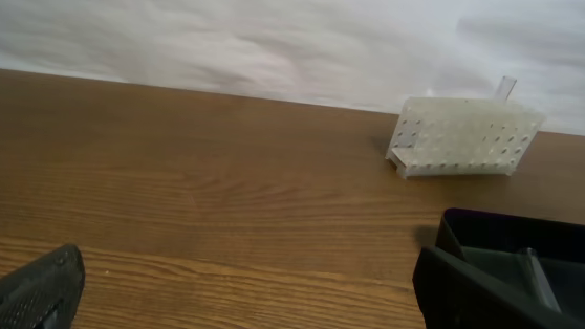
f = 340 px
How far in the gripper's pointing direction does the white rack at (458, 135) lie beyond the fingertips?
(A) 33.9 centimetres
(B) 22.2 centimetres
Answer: A
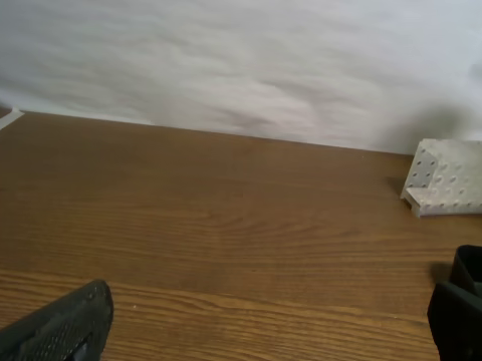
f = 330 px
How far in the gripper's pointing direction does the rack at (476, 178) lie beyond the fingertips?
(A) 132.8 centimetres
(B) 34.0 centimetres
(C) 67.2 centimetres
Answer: B
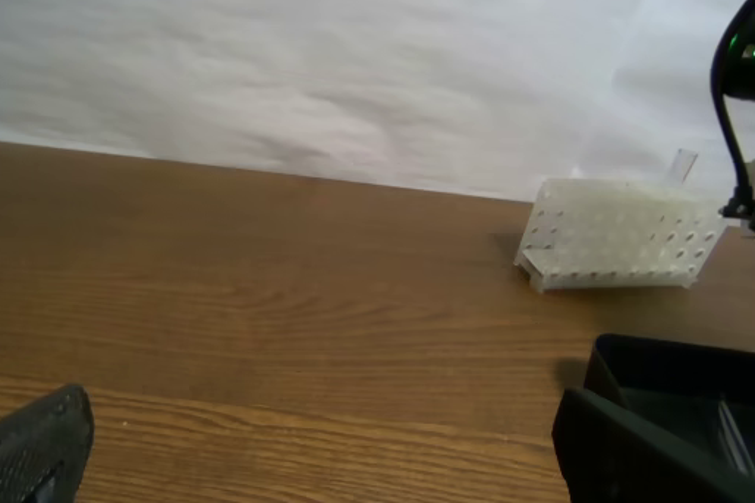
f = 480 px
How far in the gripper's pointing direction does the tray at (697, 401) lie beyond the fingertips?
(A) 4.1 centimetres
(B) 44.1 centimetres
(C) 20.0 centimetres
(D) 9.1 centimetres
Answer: C
